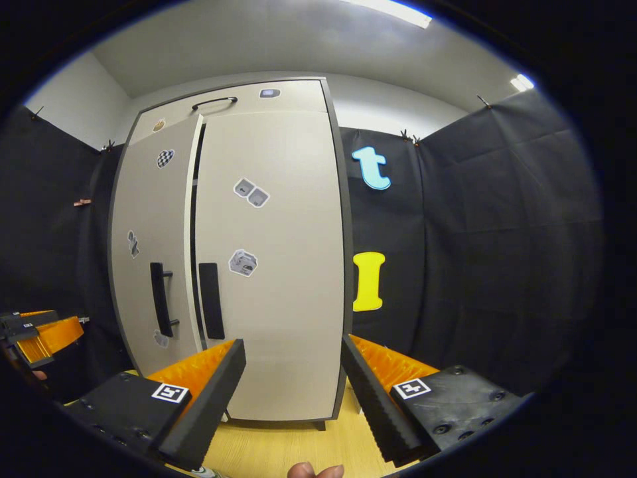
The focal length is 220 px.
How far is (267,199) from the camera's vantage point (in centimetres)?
35.0

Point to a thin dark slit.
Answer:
(197, 159)

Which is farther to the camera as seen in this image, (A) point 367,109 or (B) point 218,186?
(A) point 367,109

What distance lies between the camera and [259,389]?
1.052ft

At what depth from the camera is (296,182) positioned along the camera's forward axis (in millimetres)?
360

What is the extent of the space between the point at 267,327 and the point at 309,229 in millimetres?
207

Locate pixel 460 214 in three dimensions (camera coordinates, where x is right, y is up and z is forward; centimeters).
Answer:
(70.6, 13.9, 87.0)

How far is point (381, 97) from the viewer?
1274 millimetres

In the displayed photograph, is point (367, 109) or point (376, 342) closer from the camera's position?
point (376, 342)

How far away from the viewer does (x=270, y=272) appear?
0.34 metres

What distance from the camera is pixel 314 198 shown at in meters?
0.36

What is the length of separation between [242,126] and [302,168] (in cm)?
17.3

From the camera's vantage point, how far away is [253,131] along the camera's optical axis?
364 millimetres

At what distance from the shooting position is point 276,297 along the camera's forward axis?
33.7 cm

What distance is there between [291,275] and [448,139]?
117.7 cm

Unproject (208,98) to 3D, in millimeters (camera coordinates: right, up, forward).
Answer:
(-259, 413, 372)

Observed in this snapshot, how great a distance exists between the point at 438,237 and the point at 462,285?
32.0cm

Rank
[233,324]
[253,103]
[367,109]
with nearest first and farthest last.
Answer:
[233,324] → [253,103] → [367,109]
